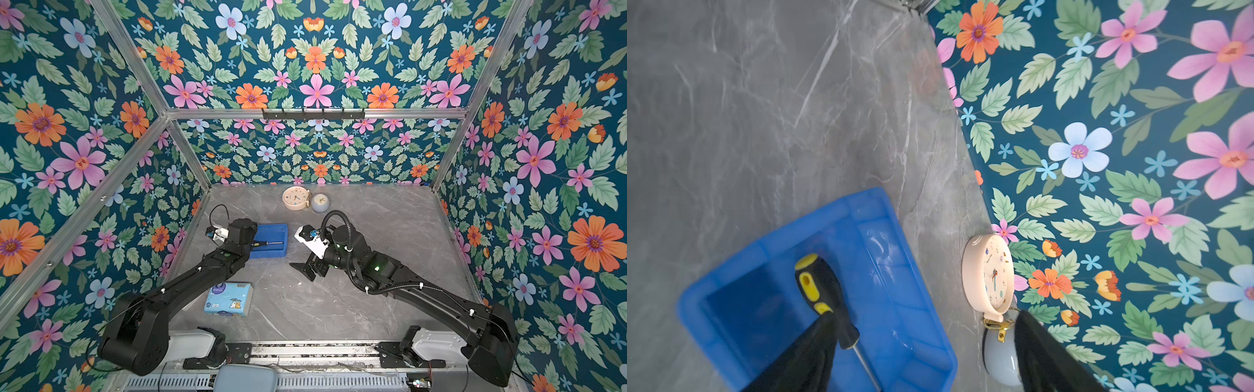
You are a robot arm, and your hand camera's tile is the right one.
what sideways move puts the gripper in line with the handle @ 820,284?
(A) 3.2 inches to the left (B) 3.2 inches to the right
(A) 3.2 inches to the left
